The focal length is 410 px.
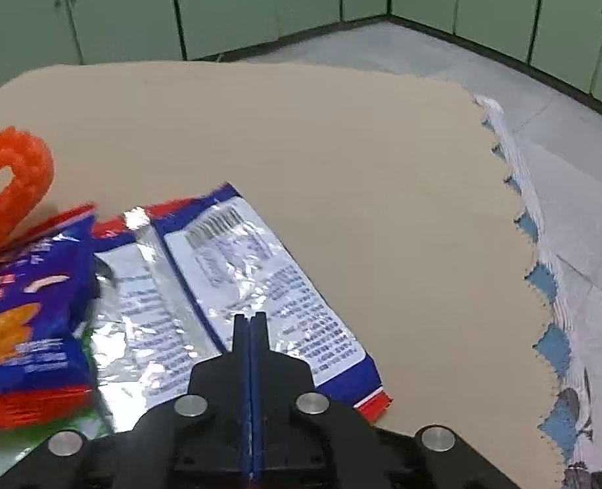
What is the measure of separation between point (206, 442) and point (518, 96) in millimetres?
1874

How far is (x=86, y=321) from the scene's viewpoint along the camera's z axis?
0.14 metres

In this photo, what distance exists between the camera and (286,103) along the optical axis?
0.30m

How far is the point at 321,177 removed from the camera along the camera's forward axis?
9.12 inches

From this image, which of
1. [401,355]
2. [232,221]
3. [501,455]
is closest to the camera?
[501,455]

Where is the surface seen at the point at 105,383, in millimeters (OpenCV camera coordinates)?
(-67, 50, 124)

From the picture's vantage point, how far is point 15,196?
0.489ft

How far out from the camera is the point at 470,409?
13.6cm

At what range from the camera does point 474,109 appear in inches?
11.50

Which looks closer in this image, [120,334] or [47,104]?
[120,334]

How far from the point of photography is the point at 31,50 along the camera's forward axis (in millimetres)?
1093

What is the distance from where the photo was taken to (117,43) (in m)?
1.31

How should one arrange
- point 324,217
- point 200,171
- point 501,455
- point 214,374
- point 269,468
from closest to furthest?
point 269,468
point 214,374
point 501,455
point 324,217
point 200,171

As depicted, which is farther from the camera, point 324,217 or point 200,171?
point 200,171

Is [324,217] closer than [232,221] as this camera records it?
No

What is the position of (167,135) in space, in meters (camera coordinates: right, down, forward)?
(-0.094, -0.078, 0.270)

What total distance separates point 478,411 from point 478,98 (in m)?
0.27

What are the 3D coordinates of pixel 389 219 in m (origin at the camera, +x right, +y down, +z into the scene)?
(0.046, -0.013, 0.207)

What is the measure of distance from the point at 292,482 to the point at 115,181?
0.22m

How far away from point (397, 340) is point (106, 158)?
0.730ft

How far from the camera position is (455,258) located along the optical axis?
0.613 ft

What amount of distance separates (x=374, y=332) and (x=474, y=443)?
62 millimetres

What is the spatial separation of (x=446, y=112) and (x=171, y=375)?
0.27 meters
